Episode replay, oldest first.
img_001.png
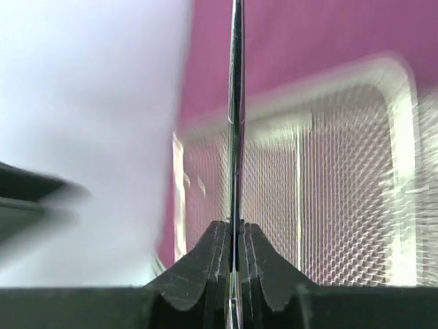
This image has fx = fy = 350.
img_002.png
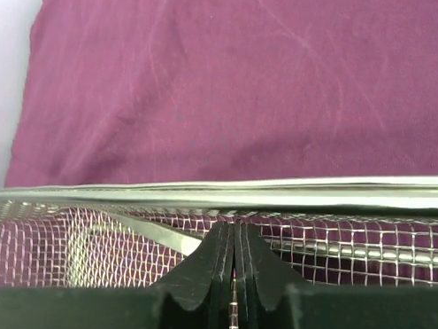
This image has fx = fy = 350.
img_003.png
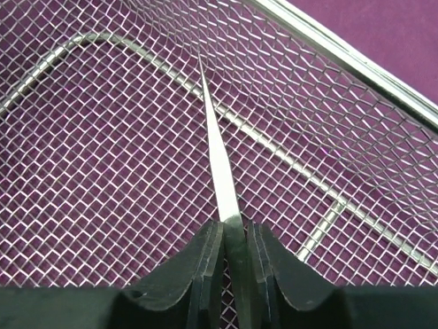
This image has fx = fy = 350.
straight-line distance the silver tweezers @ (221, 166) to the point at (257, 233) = 0.04 m
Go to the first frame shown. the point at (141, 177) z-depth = 0.73 m
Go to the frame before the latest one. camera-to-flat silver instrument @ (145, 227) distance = 0.20 m
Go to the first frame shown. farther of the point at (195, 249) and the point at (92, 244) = the point at (92, 244)
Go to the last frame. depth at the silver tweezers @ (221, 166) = 0.15 m
